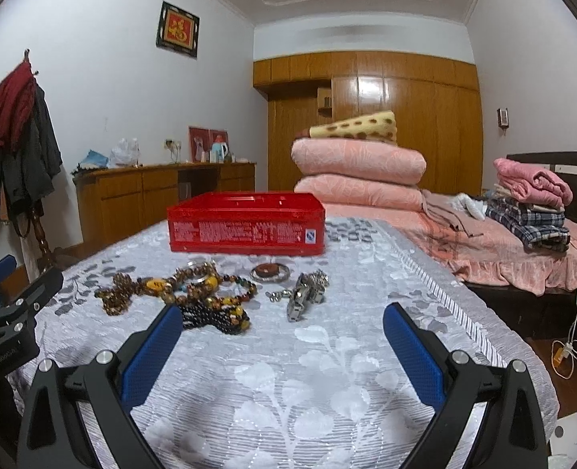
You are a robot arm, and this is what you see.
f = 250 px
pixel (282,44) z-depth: 3.19 metres
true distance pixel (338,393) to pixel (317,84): 4.14 metres
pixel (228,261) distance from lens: 0.34 metres
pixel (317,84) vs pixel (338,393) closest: pixel (338,393)
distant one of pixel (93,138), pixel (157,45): pixel (157,45)
